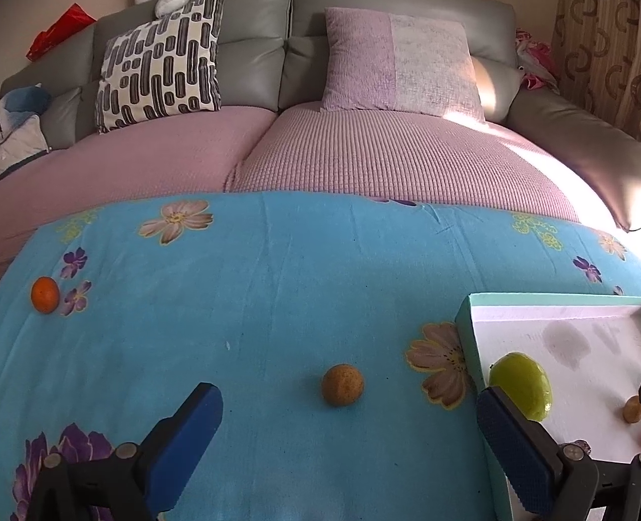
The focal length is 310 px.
Operator: What's the z-distance of pixel 585,439 from the camera in millimetres?
Robot: Approximately 132 millimeters
Operator: I need to know: is pixel 528,178 over 220 millimeters from the camera?
Robot: Yes
Operator: Which of pixel 479,357 or pixel 276,116 is the shorter distance from the camera?
Robot: Pixel 479,357
